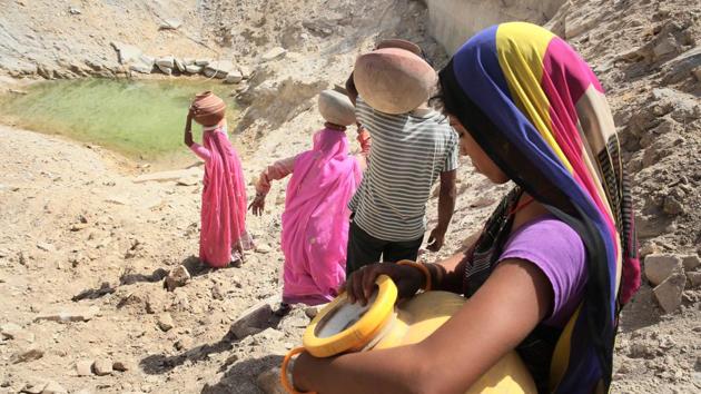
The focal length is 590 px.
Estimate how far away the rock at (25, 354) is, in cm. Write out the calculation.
Edges: (10, 360), (44, 351)
Real span ≈ 22.2 cm
Apparent span = √((44 - 10)² + (360 - 351)²) = 35 px
Distance = focal length · real span / apparent span = 590 · 22.2 / 35 = 374.2 cm
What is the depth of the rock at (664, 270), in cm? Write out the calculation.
Edges: (643, 267), (682, 267)
Real span ≈ 17.4 cm
Apparent span = 682 - 643 = 39 px
Distance = focal length · real span / apparent span = 590 · 17.4 / 39 = 263.2 cm
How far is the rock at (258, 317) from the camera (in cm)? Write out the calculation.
Edges: (229, 333), (280, 299)
Real span ≈ 40.6 cm
Apparent span = √((280 - 229)² + (333 - 299)²) = 61 px
Distance = focal length · real span / apparent span = 590 · 40.6 / 61 = 392.7 cm
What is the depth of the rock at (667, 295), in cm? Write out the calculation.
Edges: (655, 299), (686, 276)
Real span ≈ 16.2 cm
Apparent span = √((686 - 655)² + (299 - 276)²) = 39 px
Distance = focal length · real span / apparent span = 590 · 16.2 / 39 = 245.1 cm
